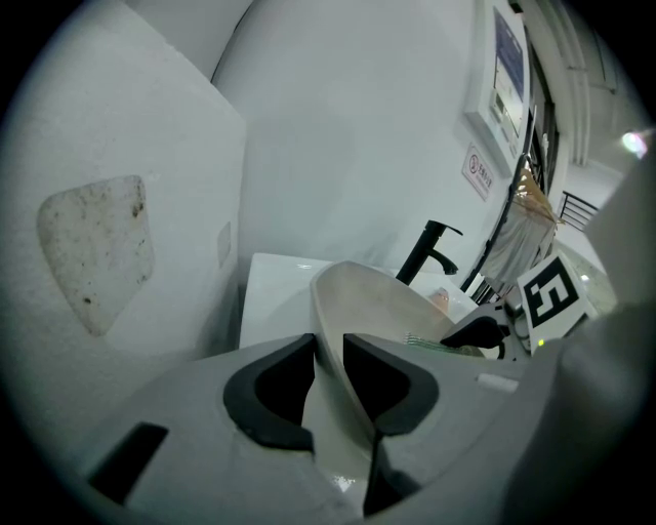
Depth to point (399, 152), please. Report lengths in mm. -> ~291 millimetres
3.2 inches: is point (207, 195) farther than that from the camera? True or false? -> true
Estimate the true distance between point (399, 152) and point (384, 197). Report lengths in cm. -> ~11.1 centimetres
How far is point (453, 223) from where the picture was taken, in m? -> ~0.444 metres
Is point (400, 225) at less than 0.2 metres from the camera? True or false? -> false
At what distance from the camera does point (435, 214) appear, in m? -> ~0.404 metres
